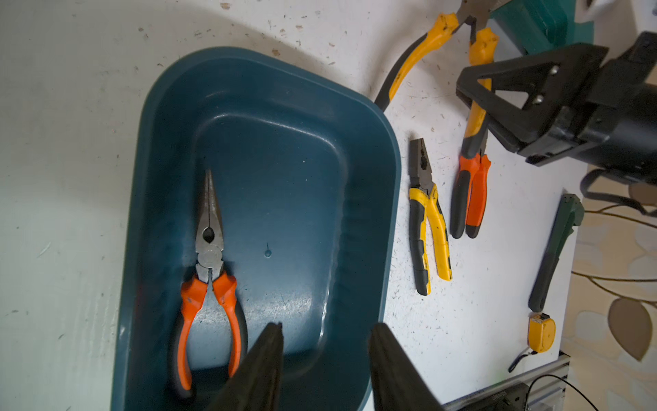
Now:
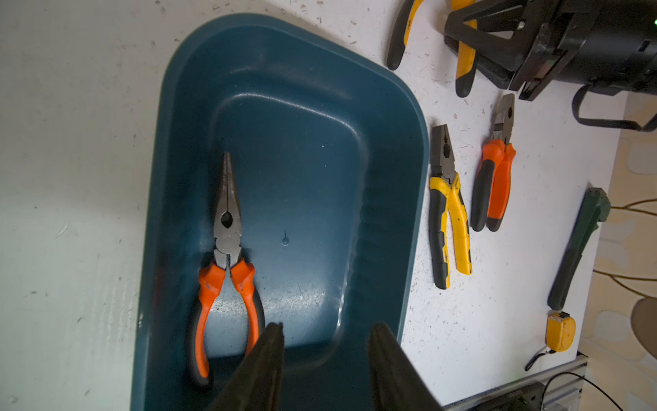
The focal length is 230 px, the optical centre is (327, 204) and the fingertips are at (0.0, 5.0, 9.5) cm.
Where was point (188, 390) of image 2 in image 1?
[170, 403]
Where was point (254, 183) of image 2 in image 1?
[237, 198]
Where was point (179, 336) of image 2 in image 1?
[161, 349]
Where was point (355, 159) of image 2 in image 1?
[335, 172]
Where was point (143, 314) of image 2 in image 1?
[124, 329]
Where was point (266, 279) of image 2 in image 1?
[249, 291]
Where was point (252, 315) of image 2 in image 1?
[234, 326]
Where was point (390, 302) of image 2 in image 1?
[369, 310]
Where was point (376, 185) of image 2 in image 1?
[355, 197]
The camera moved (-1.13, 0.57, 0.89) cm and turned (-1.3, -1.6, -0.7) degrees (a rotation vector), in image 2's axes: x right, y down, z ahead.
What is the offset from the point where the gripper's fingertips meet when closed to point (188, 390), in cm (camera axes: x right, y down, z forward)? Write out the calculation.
Same point in image 1: (170, 403)
Lens distortion: small
With the camera's turn undone = (170, 403) rotated by (1.3, 1.6, 0.7) degrees = (180, 389)
Parallax in x = 180 - 188 = -8 px, too small to triangulate
Depth by eye ≈ 16.1 cm
Right of the camera ≈ -9.8 cm
Down from the camera ≈ 12.2 cm
Offset = (right, down, depth) - fingertips = (-9.8, 12.2, 16.1) - (0.0, 5.0, 9.5) = (-9.8, 7.2, 6.6) cm
Is that point where the fingertips would close? no
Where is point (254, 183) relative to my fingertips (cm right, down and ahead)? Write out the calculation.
Same point in image 1: (237, 198)
Lens distortion: small
With the camera's turn undone = (237, 198) rotated by (1.3, 1.6, 0.7) degrees = (244, 192)
Parallax in x = 244 - 254 = -10 px
Pixels from centre = 244 - 327 = -83 px
Depth = (focal length · move right - pixels from centre · move ahead) / parallax = (230 · (-1.13) - (-83) · 0.89) / (-10) = (-259.9 - (-73.87)) / (-10) = -186.03 / (-10) = 18.6 cm
Right of the camera = (x - centre x) · depth / focal length = (254 - 327) · 18.6 / 230 = -5.9 cm
Down from the camera = (y - centre y) · depth / focal length = (183 - 204) · 18.6 / 230 = -1.7 cm
Offset = (right, down, depth) - fingertips = (-5.9, -1.7, 18.6) - (0.0, 5.0, 9.5) = (-5.9, -6.7, 9.1) cm
Is that point where the fingertips would close? no
